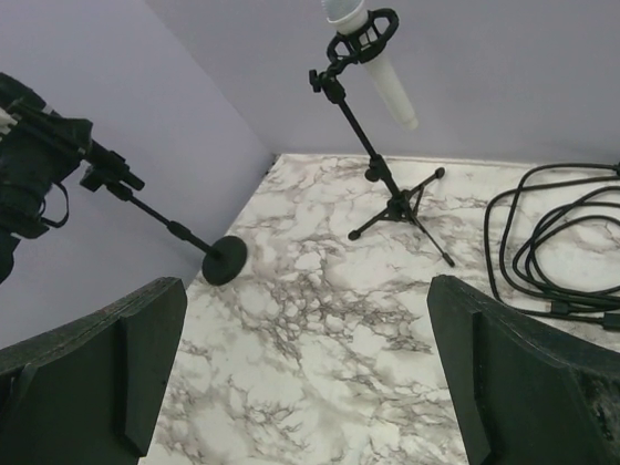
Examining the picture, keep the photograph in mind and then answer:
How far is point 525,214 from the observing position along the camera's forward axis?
2.013 ft

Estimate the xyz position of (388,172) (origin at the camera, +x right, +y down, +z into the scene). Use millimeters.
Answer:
(112, -87, 621)

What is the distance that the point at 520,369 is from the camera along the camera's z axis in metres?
0.080

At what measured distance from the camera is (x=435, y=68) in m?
0.612

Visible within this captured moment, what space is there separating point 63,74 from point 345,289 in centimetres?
60.3

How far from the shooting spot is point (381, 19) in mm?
589

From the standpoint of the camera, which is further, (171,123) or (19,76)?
(171,123)

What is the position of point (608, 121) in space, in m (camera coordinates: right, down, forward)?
(0.381, -0.142, 0.536)

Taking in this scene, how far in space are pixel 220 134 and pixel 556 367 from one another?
3.218 feet

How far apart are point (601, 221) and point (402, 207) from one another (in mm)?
265

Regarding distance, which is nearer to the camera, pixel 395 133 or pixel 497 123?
pixel 497 123

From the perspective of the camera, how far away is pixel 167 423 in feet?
2.409

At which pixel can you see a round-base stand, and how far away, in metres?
(224, 259), 0.895 metres

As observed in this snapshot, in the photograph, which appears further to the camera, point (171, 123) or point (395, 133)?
point (171, 123)

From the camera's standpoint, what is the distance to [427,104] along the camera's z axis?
682mm

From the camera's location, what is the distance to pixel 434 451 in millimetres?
497

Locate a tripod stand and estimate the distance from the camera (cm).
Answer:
[393,198], 66.6 cm

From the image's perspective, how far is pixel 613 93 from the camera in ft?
1.645

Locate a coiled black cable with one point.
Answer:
(587, 237)

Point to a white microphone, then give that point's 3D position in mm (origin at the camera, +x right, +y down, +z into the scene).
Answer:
(393, 93), at (115, -191, 593)

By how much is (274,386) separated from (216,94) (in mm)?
636
